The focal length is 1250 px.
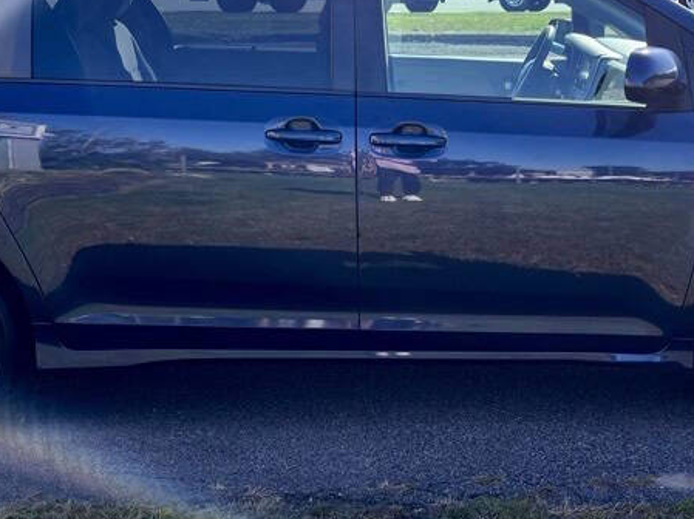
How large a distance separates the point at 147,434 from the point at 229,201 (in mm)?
1003

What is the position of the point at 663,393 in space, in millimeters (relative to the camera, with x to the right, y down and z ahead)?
(1338, 565, 5261)

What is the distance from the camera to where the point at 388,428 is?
16.0ft

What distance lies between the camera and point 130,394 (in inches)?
208

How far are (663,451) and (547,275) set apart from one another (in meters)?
0.78

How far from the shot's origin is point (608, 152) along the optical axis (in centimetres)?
452

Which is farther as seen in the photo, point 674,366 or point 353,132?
point 674,366

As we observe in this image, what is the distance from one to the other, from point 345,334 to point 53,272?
111cm

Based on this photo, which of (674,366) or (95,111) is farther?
(674,366)

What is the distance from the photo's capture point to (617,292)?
4.64 metres

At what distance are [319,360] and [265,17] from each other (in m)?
1.30

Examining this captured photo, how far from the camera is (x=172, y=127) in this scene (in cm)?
452

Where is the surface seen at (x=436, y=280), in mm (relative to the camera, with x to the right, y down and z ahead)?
(330, 78, 4608)

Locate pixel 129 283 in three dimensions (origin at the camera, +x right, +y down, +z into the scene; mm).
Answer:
(-809, 90, 4647)

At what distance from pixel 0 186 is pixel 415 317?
1592 mm

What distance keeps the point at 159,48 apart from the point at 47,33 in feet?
1.39

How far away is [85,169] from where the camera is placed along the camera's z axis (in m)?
4.53

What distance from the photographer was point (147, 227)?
458cm

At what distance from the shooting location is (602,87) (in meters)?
4.63

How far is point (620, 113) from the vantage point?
4572mm
